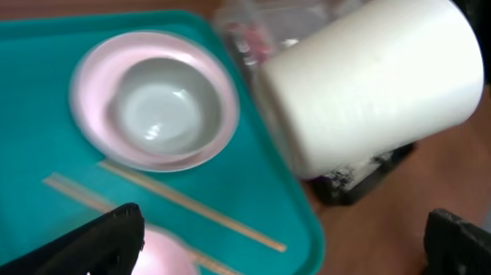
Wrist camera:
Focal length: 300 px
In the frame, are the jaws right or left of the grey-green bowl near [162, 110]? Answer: right
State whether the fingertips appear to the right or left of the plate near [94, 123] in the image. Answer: right
